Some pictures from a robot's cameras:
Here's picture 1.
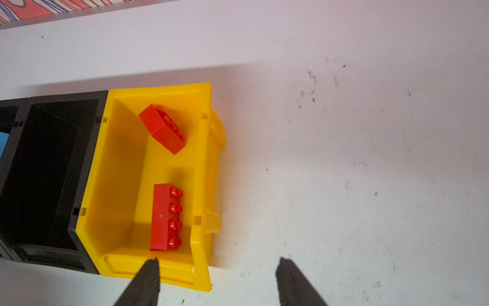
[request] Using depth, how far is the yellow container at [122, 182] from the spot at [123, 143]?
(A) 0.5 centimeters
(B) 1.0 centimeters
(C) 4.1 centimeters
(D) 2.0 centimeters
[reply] (C)
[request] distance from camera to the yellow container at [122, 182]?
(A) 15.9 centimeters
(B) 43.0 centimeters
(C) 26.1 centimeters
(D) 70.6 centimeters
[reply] (C)
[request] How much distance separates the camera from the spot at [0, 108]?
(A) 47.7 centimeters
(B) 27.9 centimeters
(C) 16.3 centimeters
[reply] (B)
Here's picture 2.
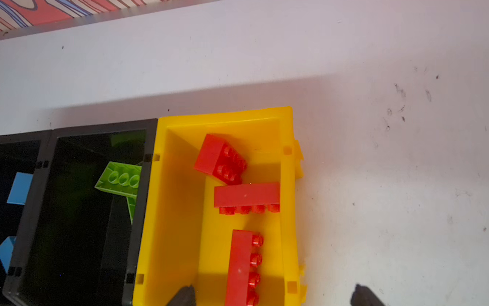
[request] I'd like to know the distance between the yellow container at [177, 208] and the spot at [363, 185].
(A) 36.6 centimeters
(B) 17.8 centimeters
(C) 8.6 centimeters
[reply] (B)
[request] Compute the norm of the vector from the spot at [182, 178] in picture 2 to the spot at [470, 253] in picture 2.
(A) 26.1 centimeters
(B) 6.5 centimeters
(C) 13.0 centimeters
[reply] (A)
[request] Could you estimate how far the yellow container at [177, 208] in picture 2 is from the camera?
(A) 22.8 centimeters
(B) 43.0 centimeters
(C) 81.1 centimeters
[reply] (A)
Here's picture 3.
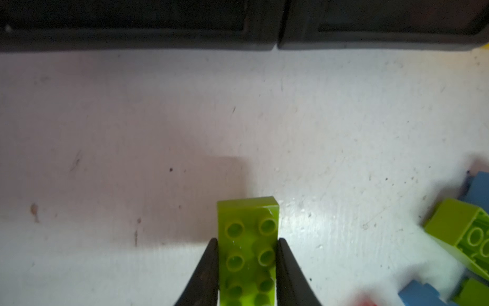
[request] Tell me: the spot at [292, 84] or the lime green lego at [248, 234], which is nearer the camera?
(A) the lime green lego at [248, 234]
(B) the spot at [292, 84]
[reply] (A)
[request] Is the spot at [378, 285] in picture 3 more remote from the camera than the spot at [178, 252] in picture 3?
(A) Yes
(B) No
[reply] (A)
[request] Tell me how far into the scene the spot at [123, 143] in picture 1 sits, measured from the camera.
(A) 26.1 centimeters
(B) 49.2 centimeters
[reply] (A)
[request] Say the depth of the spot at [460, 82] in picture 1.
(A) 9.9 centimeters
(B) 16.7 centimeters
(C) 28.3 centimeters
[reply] (C)
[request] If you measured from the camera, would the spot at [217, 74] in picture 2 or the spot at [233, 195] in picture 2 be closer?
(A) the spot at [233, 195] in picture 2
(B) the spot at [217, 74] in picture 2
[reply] (A)
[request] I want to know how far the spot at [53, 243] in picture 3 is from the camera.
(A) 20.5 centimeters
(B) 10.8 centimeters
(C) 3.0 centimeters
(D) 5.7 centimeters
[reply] (B)
